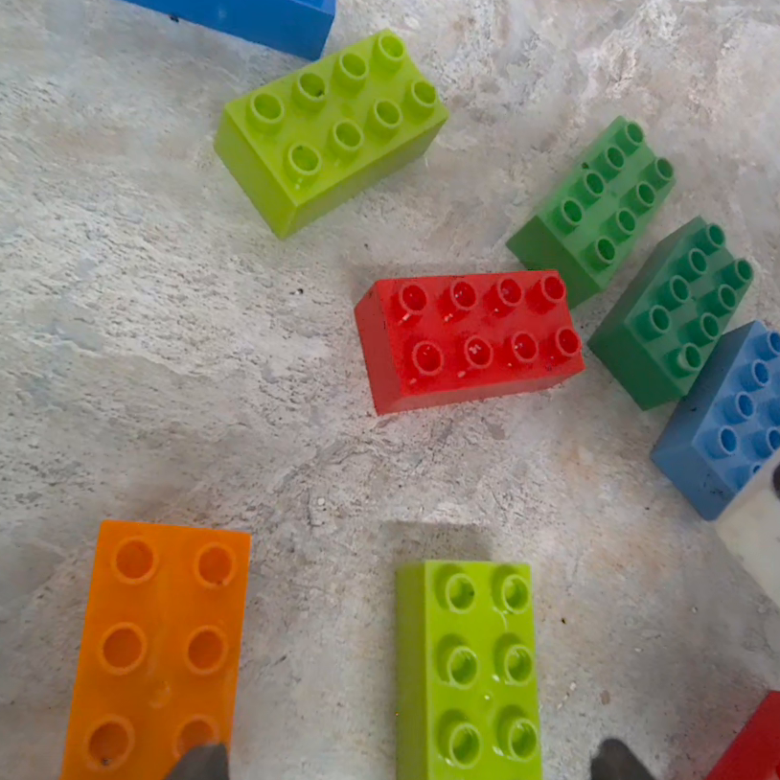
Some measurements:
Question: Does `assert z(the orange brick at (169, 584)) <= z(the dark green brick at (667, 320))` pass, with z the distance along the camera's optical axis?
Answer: Yes

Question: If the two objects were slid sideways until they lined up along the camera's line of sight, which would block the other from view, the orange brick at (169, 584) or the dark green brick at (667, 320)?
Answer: The orange brick

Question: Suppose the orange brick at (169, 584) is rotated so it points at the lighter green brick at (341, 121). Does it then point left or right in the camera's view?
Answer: Right

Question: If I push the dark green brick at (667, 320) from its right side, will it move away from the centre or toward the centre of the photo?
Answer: Toward the centre

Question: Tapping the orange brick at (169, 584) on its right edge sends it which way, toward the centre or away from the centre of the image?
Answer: Away from the centre

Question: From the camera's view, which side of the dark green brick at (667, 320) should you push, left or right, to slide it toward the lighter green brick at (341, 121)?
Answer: Right

